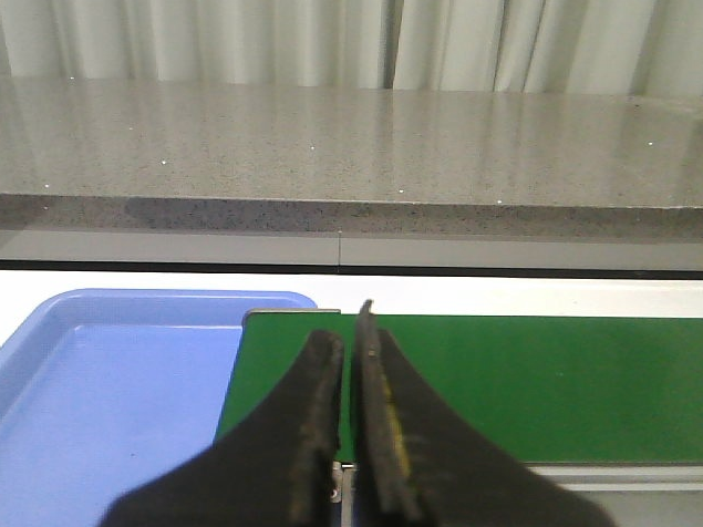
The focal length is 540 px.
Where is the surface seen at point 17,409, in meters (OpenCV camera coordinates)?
(-0.265, 0.115, 0.439)

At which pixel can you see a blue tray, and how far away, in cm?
(109, 374), 47.6 cm

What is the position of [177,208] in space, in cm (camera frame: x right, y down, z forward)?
(-19.1, -6.0, 59.5)

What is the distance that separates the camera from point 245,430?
0.253 feet

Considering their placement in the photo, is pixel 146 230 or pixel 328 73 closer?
pixel 146 230

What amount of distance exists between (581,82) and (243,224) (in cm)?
90.0

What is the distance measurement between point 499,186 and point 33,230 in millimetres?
535

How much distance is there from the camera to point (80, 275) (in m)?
0.63

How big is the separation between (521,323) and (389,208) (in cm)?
21.4

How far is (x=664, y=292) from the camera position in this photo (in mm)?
617

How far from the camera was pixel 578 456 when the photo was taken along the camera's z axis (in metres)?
0.33

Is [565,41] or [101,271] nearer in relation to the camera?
[101,271]

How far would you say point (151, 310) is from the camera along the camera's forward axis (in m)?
0.53

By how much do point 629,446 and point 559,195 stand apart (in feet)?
1.16

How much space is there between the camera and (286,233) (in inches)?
24.23

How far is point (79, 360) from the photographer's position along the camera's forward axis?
1.617ft

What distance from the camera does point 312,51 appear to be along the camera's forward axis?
108.0cm

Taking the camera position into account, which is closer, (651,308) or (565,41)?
(651,308)
